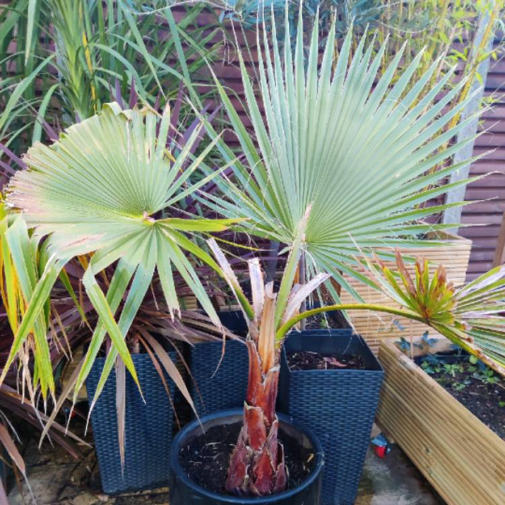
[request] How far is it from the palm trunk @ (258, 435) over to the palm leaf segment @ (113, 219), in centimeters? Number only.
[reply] 64.2
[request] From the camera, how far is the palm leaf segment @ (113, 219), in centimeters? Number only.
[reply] 148.5
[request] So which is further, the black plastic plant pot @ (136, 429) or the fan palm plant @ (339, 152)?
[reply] black plastic plant pot
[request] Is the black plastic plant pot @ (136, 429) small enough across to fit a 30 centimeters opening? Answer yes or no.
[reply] Yes.
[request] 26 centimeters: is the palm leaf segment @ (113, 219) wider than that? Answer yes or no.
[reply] Yes.
